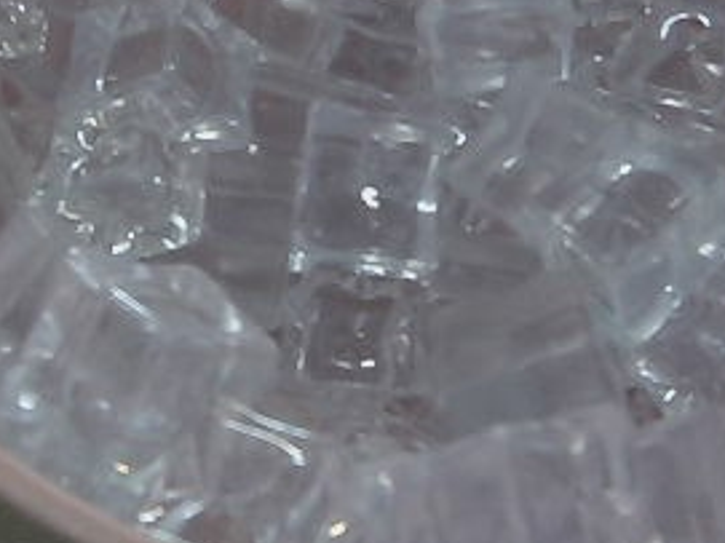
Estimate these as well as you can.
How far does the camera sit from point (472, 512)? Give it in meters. 0.135
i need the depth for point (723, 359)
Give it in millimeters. 182
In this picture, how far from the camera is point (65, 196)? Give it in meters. 0.173
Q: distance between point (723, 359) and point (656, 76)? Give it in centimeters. 5.6
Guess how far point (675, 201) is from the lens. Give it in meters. 0.188
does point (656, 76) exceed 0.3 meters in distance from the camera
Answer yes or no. no
